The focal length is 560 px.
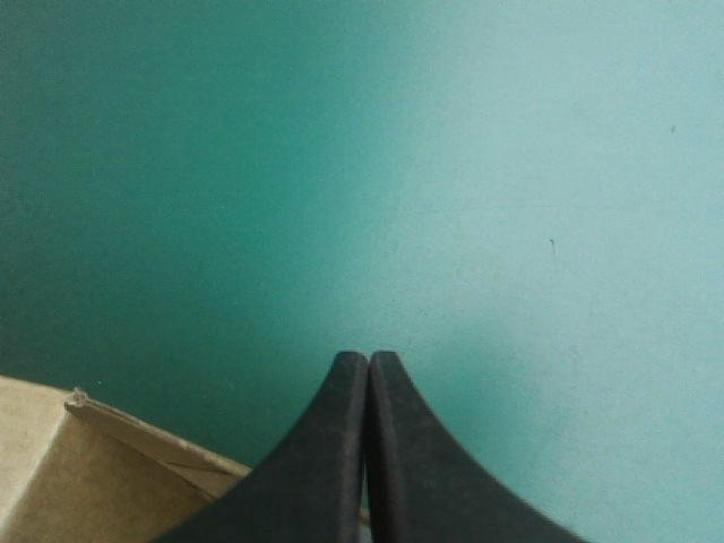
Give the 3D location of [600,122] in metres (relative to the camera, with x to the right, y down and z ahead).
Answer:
(0.133, -0.068, 0.312)

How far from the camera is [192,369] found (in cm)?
32.9

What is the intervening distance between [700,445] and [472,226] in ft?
0.508

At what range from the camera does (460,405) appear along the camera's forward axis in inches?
11.79

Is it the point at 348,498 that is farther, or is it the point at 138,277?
the point at 138,277

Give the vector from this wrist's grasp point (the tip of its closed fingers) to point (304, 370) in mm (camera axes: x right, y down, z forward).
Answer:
(-33, 39, 195)

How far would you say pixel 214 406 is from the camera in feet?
1.059

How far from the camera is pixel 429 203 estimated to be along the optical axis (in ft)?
1.058

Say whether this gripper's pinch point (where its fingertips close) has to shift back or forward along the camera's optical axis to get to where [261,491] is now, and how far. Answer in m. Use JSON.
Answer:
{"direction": "back", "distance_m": 0.053}

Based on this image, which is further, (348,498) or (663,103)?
(663,103)

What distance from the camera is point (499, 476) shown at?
289 millimetres

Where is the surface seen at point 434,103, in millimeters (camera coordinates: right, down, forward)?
(44, -84, 332)

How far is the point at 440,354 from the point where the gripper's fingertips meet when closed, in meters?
0.191

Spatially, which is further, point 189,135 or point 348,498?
point 189,135

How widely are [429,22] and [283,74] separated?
0.313 ft

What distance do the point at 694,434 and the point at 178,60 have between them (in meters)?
0.366

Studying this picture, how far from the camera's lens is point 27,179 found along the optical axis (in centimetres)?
37.2

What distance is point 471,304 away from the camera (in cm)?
30.8

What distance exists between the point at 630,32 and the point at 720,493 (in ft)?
0.803

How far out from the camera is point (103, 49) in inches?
14.92

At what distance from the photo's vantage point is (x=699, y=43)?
12.15 inches

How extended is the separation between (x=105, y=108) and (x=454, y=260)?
249mm

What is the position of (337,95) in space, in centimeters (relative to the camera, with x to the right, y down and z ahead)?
(-1.4, -9.2, 34.4)

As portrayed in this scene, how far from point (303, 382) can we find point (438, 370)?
0.076 m

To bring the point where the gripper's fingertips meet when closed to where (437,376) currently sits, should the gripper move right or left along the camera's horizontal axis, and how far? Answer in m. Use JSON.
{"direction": "right", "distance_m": 0.040}
